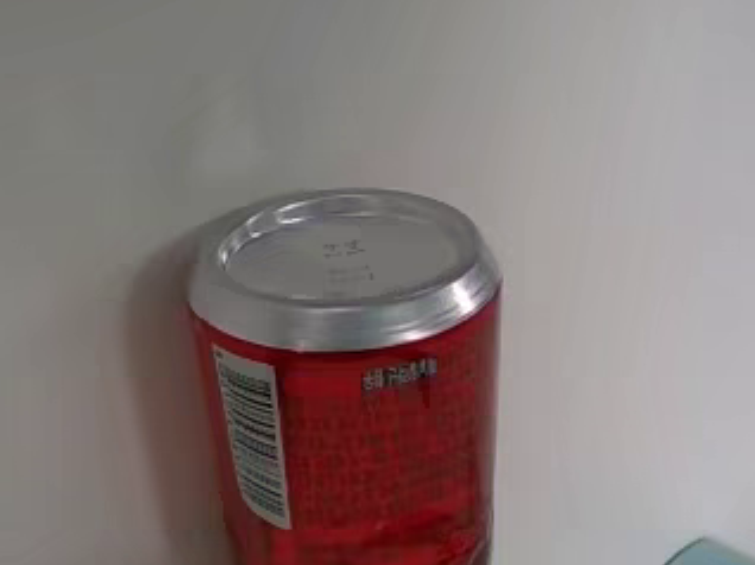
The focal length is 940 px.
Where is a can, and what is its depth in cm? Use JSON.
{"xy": [350, 385], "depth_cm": 13.8}
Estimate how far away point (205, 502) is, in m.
0.190
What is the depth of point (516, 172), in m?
0.224
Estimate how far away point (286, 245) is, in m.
0.158
